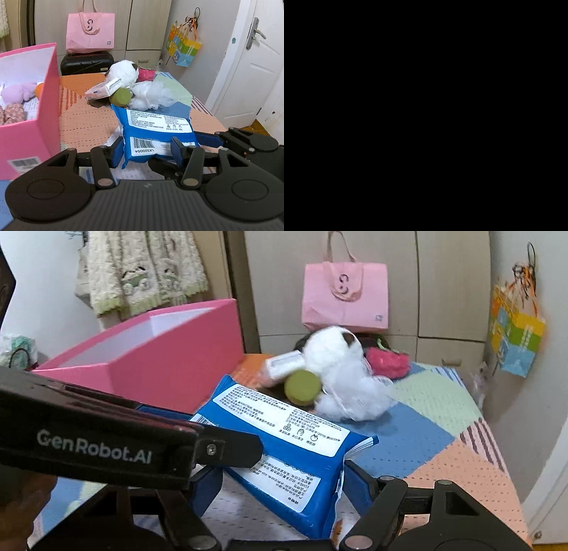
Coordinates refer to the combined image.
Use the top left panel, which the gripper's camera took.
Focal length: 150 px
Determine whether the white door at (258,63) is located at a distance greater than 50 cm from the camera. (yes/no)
Yes.

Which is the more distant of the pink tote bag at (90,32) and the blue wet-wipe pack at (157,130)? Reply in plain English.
The pink tote bag is the farther one.

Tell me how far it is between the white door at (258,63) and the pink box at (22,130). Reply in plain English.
About 122.6 cm, straight-line.

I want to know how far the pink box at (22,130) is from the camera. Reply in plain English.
Depth: 10.4 cm.

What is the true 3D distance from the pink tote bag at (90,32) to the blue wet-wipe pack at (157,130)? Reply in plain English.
Around 86.1 cm.

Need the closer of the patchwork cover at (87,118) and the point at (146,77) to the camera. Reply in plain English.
That's the patchwork cover at (87,118).

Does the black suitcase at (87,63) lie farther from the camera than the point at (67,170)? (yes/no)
Yes.

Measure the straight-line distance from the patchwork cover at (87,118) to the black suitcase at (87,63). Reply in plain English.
Just about 65.7 cm.

